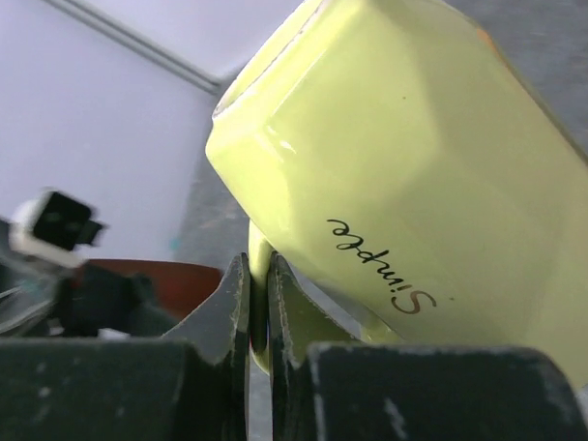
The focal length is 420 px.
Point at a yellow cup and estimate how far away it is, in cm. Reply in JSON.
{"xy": [408, 176], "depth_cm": 8.9}
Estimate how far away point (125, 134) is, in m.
0.853
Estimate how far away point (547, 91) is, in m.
0.345
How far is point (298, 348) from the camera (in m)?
0.071
